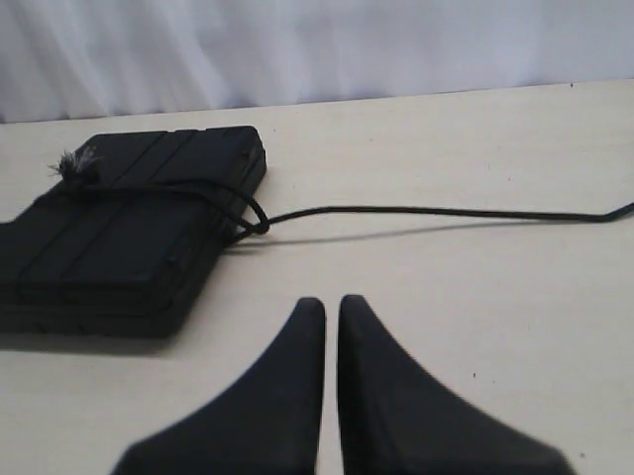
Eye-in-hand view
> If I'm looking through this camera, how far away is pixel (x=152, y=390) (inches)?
13.5 inches
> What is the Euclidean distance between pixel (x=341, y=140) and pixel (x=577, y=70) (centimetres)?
32.6 centimetres
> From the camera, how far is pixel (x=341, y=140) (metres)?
0.625 metres
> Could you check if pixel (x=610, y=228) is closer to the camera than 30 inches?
Yes
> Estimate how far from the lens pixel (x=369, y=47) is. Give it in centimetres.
68.0 centimetres
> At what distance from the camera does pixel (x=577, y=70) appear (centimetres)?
64.9 centimetres
